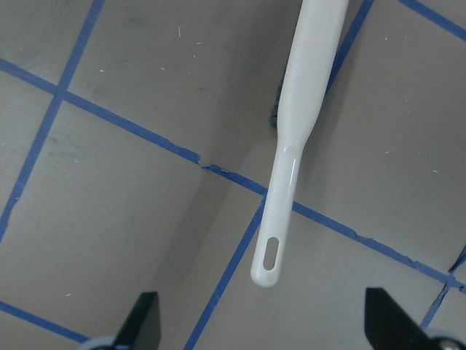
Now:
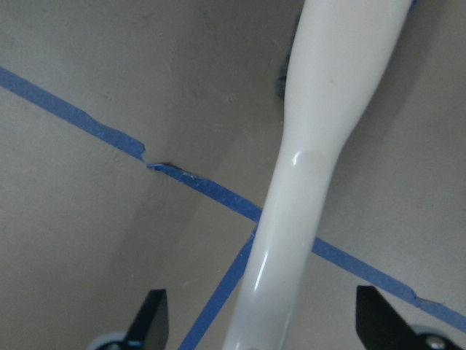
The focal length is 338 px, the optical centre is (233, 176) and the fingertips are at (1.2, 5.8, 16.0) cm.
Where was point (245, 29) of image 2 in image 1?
[252, 92]
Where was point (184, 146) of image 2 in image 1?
[222, 154]
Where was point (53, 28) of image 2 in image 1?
[152, 96]
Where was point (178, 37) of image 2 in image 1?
[218, 98]
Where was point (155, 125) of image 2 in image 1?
[206, 144]
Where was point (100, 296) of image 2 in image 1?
[172, 248]
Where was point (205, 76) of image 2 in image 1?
[232, 117]
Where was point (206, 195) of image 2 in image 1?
[234, 182]
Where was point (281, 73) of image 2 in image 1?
[272, 113]
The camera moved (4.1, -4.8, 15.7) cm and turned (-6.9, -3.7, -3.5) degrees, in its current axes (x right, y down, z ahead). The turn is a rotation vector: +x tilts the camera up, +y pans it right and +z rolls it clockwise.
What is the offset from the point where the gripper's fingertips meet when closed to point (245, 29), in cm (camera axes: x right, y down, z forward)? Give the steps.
Match in image 1: (252, 92)
Lens distortion: small
Without the rotation = (252, 92) rotated by (6.9, 3.7, 3.5) degrees = (282, 49)
Shift in x = 282 - 245 = 37 px
Pixels from centre = 282 - 233 = 49 px
Depth = (focal length · move right - pixels from centre · move ahead) / shift = (338 · 4.1 - 49 · 15.7) / 37 = (1385.8 - 769.3) / 37 = 616.5 / 37 = 16.7 cm
Right of the camera = (x - centre x) · depth / focal length = (245 - 233) · 16.7 / 338 = 0.6 cm
Down from the camera = (y - centre y) · depth / focal length = (29 - 176) · 16.7 / 338 = -7.3 cm
From the fingertips = (right, down, depth) - fingertips = (0.6, -7.3, 16.7) - (1.2, 5.8, 16.0) = (-0.6, -13.1, 0.7) cm
Between the fingers? no
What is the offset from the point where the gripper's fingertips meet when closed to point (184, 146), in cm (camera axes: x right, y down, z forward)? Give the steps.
Match in image 1: (222, 154)
Lens distortion: small
Without the rotation = (222, 154) rotated by (6.9, 3.7, 3.5) degrees = (246, 113)
Shift in x = 246 - 184 = 62 px
Pixels from centre = 246 - 233 = 13 px
Depth = (focal length · move right - pixels from centre · move ahead) / shift = (338 · 4.1 - 13 · 15.7) / 62 = (1385.8 - 204.1) / 62 = 1181.7 / 62 = 19.1 cm
Right of the camera = (x - centre x) · depth / focal length = (184 - 233) · 19.1 / 338 = -2.8 cm
Down from the camera = (y - centre y) · depth / focal length = (146 - 176) · 19.1 / 338 = -1.7 cm
From the fingertips = (right, down, depth) - fingertips = (-2.8, -1.7, 19.1) - (1.2, 5.8, 16.0) = (-4.0, -7.5, 3.1) cm
Between the fingers? no
